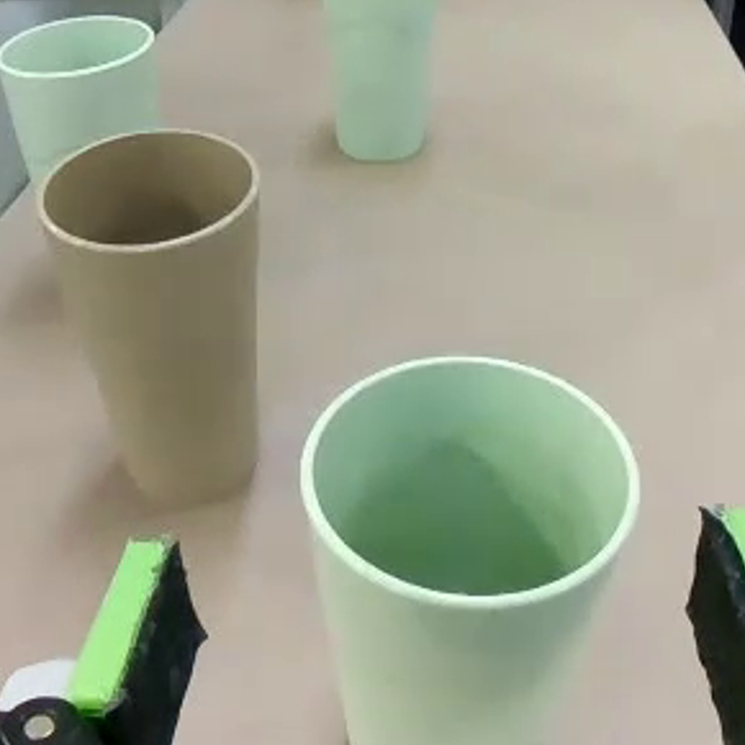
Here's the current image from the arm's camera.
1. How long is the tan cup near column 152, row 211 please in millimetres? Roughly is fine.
163 mm.
